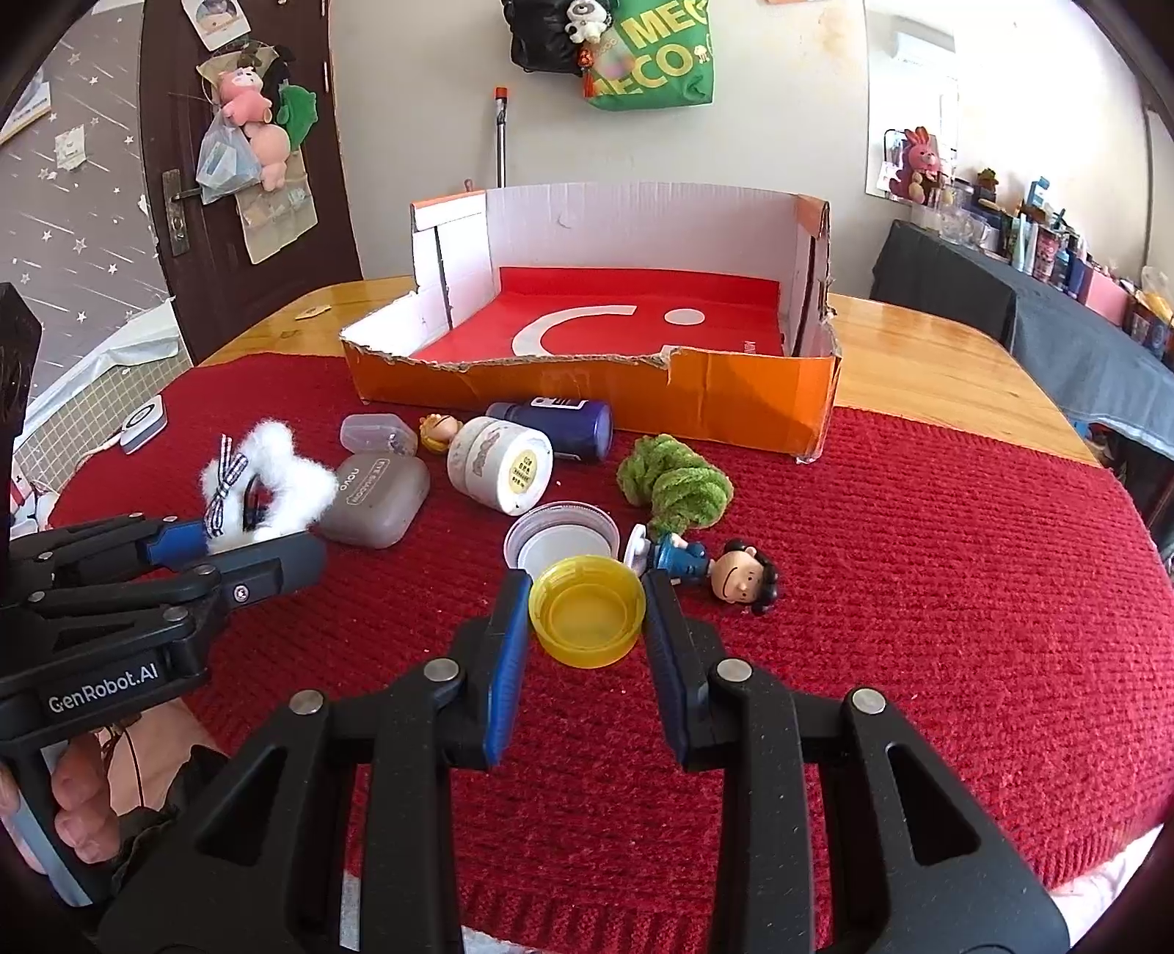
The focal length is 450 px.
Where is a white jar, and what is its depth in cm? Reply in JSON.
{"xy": [499, 466], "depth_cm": 16.5}
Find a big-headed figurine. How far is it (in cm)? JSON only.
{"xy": [715, 573], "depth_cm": 14.1}
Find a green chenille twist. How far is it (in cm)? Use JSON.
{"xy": [676, 481], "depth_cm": 15.6}
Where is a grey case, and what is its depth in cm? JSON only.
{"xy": [378, 503], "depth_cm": 17.0}
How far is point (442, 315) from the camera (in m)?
0.344
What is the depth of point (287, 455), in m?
0.140
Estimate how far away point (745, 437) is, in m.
0.203
